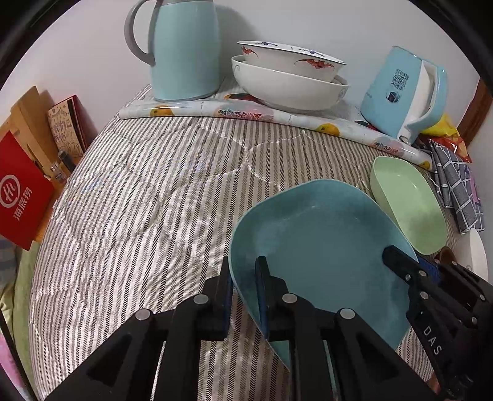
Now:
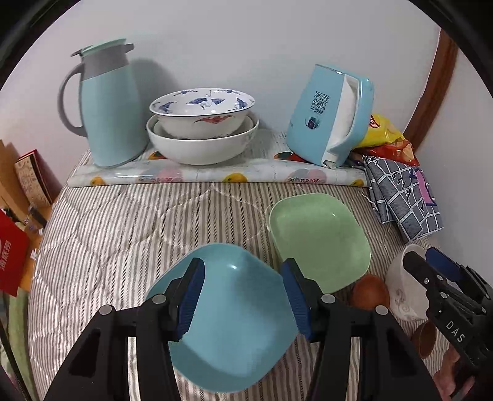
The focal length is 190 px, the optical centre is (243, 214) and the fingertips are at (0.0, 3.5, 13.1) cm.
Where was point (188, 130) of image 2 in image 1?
[289, 68]
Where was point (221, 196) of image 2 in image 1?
[315, 144]
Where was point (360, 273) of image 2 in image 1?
[441, 245]
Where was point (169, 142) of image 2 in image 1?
[267, 74]
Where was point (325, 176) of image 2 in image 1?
[403, 149]
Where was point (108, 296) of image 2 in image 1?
[166, 240]
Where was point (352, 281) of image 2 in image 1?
[437, 249]
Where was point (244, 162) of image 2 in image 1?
[332, 118]
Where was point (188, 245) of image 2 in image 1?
[287, 184]
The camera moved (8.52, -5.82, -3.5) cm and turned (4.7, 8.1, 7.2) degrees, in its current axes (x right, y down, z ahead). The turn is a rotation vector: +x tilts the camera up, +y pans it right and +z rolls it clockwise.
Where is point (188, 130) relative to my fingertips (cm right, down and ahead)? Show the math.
Same point in image 1: (289, 68)
Lens distortion: too large to triangulate
Depth by eye ≈ 24.1 cm
Right of the camera ≈ -7.7 cm
Down from the camera ≈ -11.9 cm
Offset = (right, down, depth) − fingertips = (-7.7, -11.9, 24.1) − (0.0, 3.5, 13.1) = (-7.7, -15.4, 11.0) cm
Between the fingers? no
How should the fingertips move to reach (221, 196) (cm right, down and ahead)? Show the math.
Same point in image 1: (315, 144)
Lens distortion: too large to triangulate
Depth by eye ≈ 28.6 cm
Right of the camera = (x − centre x) × depth ÷ focal length = (221 − 243) × 28.6 ÷ 190 = -3.3 cm
Down from the camera = (y − centre y) × depth ÷ focal length = (196 − 214) × 28.6 ÷ 190 = -2.7 cm
Offset = (right, down, depth) − fingertips = (-3.3, -2.7, 28.6) − (0.0, 3.5, 13.1) = (-3.3, -6.2, 15.5) cm
Between the fingers? no
